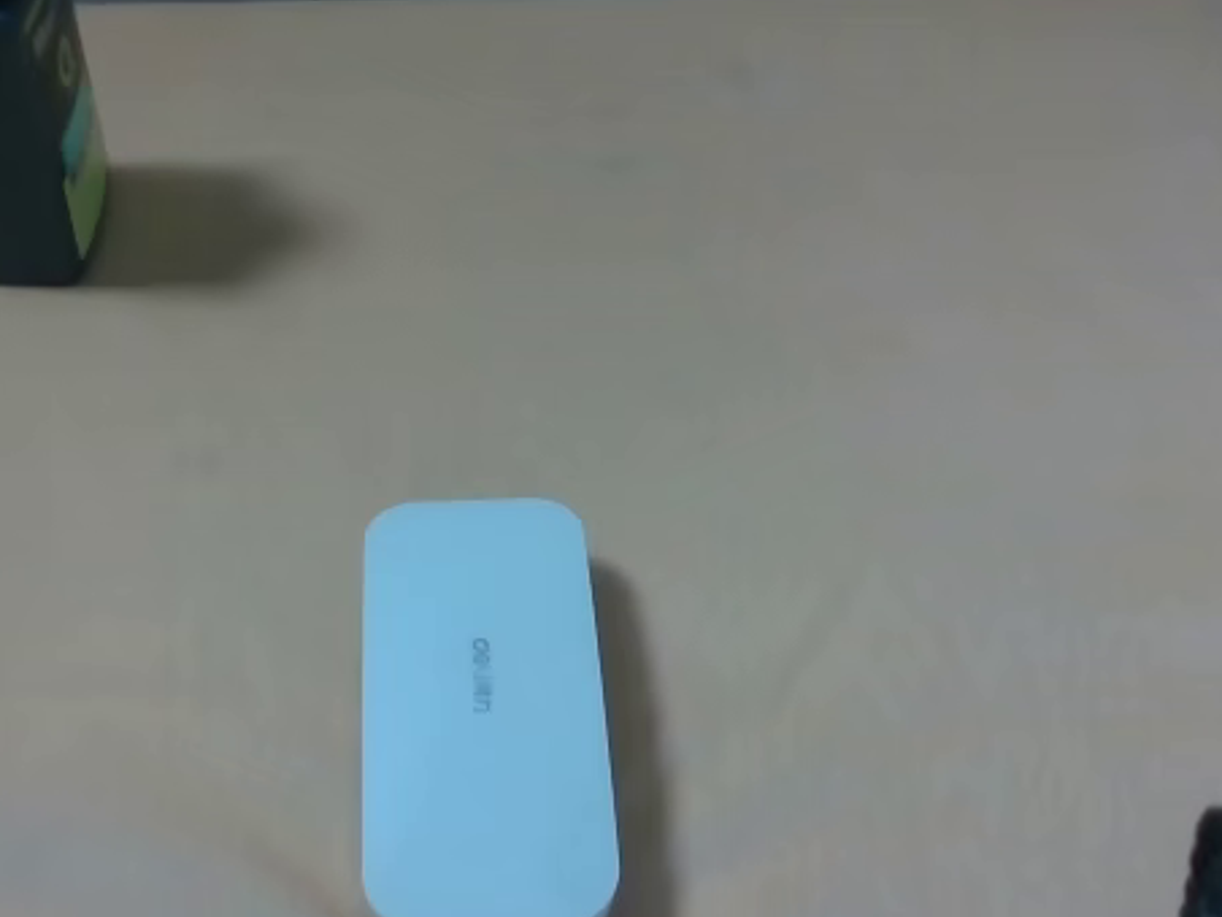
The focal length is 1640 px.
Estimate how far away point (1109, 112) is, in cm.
58.9
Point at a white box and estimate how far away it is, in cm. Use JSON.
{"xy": [482, 723], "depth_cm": 38.5}
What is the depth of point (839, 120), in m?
0.583
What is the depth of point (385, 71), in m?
0.606
